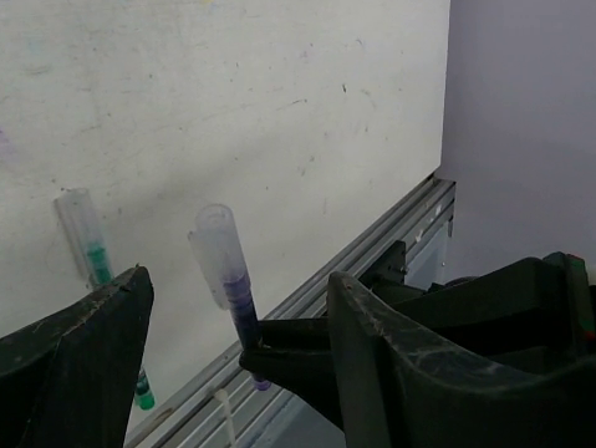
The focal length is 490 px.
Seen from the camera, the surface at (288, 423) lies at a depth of 46 cm.
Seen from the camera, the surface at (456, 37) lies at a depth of 65 cm.
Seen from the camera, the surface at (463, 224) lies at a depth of 76 cm.
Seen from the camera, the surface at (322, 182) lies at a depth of 43 cm.
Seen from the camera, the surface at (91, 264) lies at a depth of 24 cm.
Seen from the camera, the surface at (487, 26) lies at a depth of 63 cm.
